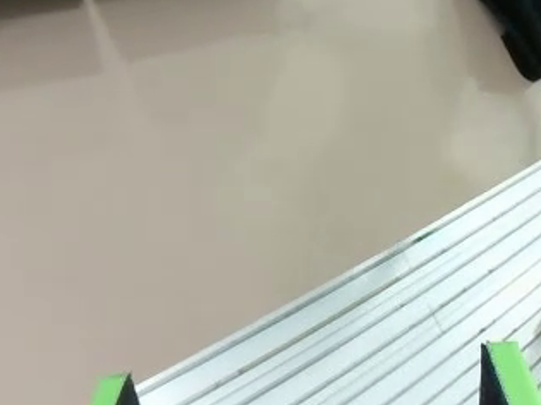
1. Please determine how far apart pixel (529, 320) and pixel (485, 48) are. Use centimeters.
38.8 centimeters
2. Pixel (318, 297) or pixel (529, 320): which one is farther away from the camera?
Pixel (529, 320)
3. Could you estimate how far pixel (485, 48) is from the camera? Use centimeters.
75.1 centimeters
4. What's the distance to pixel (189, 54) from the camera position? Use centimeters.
56.8 centimeters
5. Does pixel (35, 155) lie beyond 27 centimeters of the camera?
Yes
